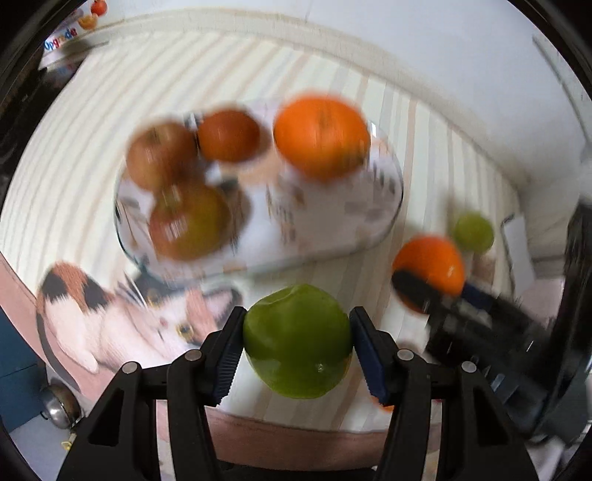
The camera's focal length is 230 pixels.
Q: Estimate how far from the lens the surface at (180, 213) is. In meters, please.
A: 0.143 m
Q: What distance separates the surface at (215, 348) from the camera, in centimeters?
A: 8.0 cm
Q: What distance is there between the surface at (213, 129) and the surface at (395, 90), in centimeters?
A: 29.4 cm
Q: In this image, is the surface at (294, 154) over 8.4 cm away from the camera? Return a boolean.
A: true
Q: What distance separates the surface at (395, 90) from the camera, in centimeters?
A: 26.8 cm
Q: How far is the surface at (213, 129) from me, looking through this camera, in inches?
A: 6.2 in
